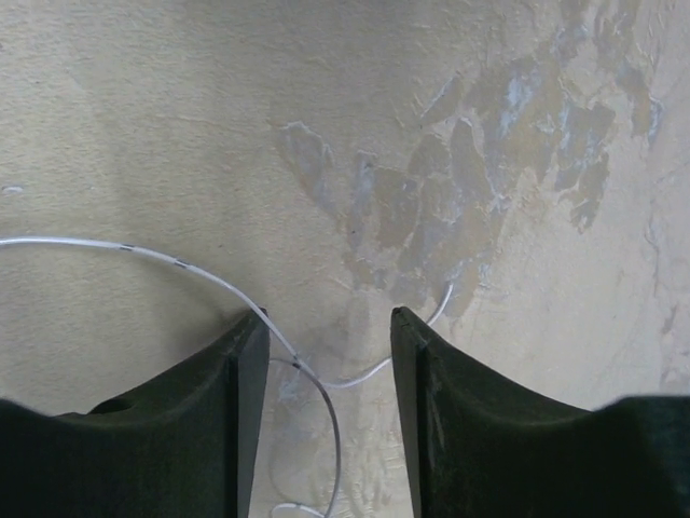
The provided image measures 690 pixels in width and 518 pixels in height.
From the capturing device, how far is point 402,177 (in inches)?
6.44

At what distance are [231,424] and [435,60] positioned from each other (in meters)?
0.127

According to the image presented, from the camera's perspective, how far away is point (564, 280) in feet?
0.780

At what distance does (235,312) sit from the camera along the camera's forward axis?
14.8 cm

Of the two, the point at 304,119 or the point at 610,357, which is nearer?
the point at 304,119

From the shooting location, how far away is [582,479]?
0.043 metres

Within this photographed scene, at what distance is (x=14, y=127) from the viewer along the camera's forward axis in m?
0.103

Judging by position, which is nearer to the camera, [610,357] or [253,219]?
[253,219]

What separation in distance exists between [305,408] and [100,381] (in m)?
0.074

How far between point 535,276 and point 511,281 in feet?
0.053

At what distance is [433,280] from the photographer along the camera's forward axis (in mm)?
189

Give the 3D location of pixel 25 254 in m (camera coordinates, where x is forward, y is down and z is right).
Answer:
(0.112, -0.001, -0.078)

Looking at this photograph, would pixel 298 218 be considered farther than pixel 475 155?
No

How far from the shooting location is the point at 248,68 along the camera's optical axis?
4.91 inches

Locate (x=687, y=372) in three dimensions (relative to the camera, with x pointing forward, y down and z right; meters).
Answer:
(0.377, 0.091, 0.275)

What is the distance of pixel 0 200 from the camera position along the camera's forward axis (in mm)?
106

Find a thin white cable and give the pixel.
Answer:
[63, 242]

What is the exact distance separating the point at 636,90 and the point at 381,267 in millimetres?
150
